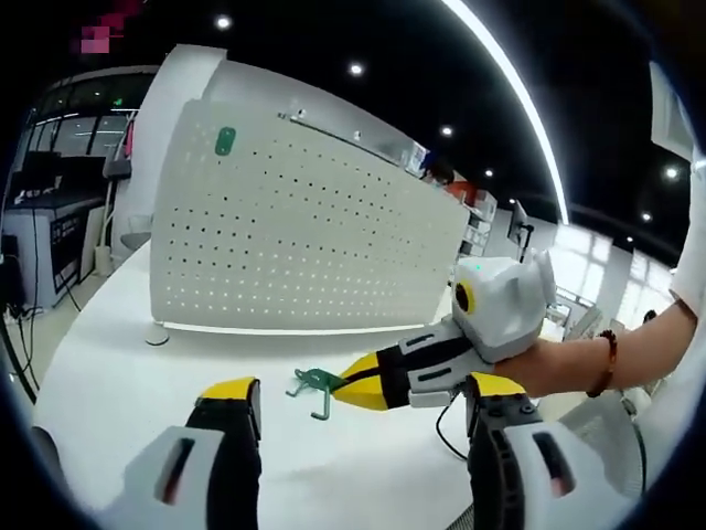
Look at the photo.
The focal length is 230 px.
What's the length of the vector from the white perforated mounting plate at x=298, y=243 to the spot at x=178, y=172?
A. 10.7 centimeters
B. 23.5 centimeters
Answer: B
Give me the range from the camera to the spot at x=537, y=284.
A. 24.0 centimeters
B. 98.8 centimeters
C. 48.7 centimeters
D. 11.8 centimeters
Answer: D
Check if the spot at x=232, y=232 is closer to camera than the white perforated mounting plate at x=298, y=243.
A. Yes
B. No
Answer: A
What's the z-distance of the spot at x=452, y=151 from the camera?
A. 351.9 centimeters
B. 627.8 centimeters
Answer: A
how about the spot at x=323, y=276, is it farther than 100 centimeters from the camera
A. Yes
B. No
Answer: B
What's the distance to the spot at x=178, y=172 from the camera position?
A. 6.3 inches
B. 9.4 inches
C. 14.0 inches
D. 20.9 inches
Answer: B
